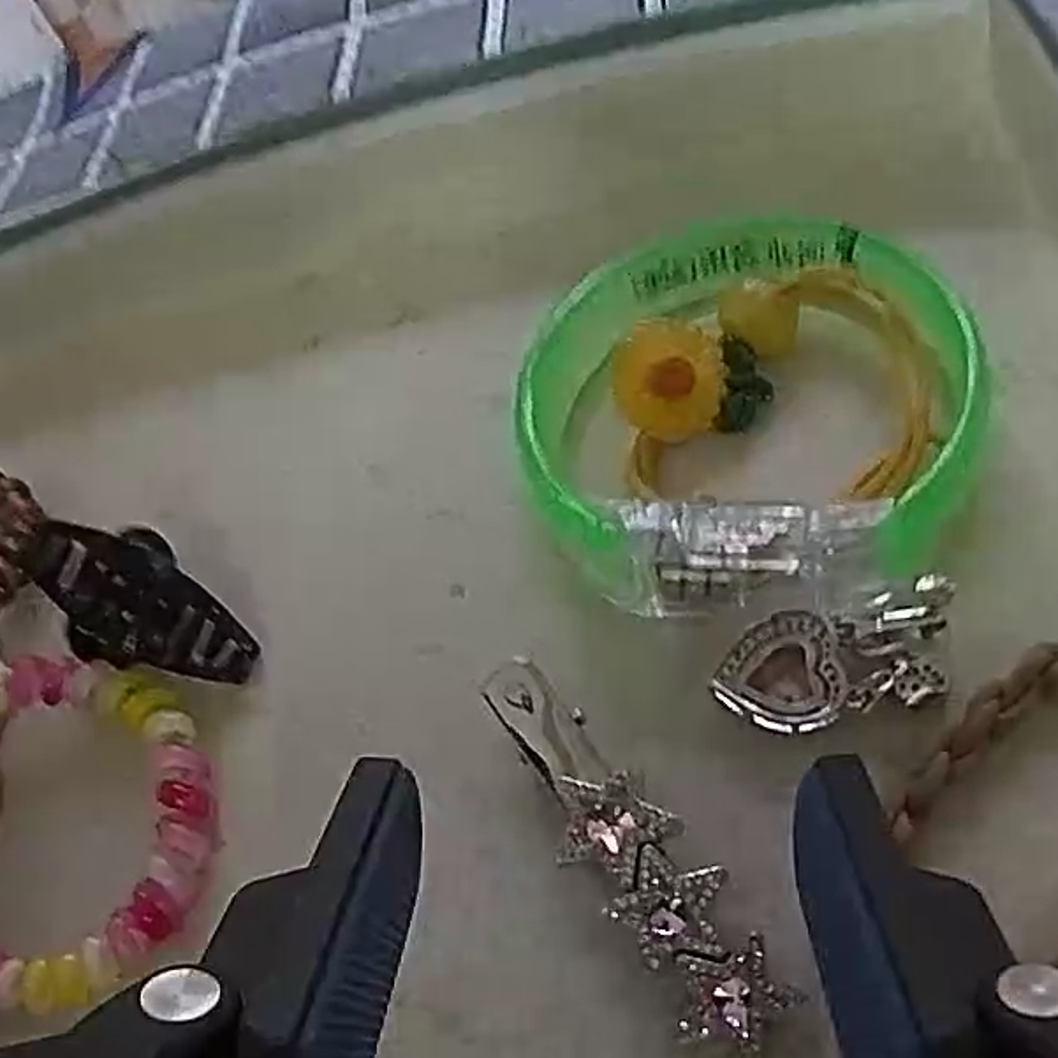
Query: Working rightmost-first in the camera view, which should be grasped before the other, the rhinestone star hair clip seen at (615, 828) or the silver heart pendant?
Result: the silver heart pendant
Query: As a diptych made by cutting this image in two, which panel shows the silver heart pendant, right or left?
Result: right
